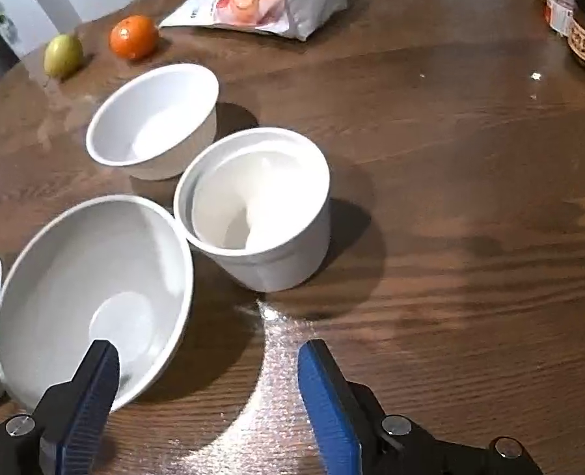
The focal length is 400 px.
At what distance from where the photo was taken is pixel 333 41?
0.36 m

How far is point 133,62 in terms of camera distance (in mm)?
427

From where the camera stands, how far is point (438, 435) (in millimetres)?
177

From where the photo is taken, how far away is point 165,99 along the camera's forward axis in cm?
32.4

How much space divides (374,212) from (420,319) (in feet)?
0.25

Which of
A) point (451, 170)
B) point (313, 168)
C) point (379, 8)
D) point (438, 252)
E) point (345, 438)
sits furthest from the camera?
point (379, 8)

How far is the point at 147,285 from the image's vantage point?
0.815ft

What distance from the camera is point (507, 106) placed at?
27.9cm

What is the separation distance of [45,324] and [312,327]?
0.560 ft

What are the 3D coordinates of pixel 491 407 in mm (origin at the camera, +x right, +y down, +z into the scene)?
(108, 85, 179)

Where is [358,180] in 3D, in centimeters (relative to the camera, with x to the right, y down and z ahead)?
(4.5, -3.8, 26.8)

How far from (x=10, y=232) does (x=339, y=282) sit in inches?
12.06

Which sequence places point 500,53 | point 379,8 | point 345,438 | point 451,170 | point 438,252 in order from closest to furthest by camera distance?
1. point 345,438
2. point 438,252
3. point 451,170
4. point 500,53
5. point 379,8

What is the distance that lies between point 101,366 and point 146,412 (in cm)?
13.6

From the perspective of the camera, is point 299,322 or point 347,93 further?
point 347,93

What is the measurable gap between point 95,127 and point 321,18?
24.2 centimetres

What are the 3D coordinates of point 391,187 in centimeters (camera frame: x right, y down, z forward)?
(6.6, -3.2, 26.0)

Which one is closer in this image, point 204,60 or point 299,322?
point 299,322

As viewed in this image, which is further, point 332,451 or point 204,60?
point 204,60

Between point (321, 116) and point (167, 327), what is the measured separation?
7.67 inches

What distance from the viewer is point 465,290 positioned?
0.704 feet

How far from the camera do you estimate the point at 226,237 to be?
0.791 feet

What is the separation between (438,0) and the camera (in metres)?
0.38
